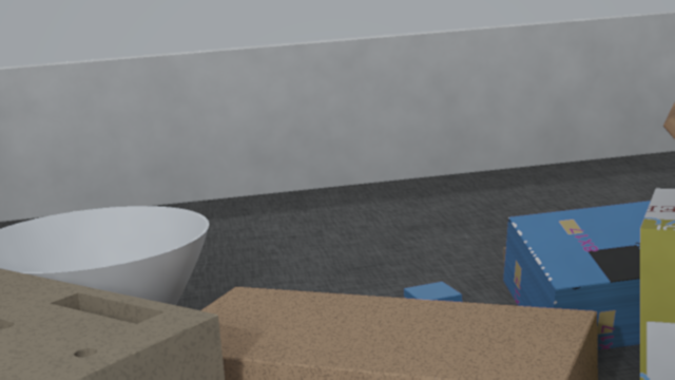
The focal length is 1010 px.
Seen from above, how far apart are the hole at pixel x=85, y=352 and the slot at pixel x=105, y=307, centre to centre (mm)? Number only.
57
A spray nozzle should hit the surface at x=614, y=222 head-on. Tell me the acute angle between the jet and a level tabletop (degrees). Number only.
73
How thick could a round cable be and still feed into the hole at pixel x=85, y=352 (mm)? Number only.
10
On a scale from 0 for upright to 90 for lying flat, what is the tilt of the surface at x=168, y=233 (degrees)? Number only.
26
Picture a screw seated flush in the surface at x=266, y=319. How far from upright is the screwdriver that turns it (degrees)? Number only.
0
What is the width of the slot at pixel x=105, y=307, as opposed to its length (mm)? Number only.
17
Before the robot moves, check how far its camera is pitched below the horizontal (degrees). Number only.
13
